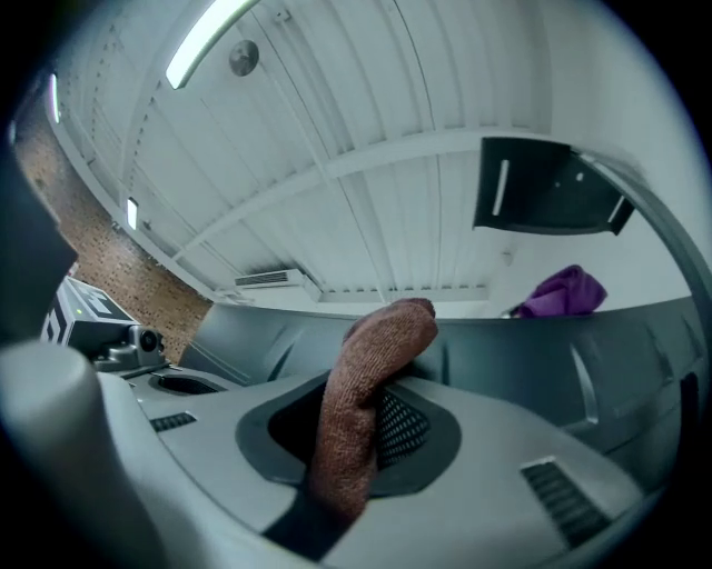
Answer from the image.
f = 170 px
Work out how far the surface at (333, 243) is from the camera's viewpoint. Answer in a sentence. The depth is 1.75 meters.
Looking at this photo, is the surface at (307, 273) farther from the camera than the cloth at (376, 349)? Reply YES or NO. YES.
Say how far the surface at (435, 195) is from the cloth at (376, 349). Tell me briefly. Best guess: 1.35 meters.
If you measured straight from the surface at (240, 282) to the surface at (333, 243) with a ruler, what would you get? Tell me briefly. Roughly 1.73 meters in a straight line.
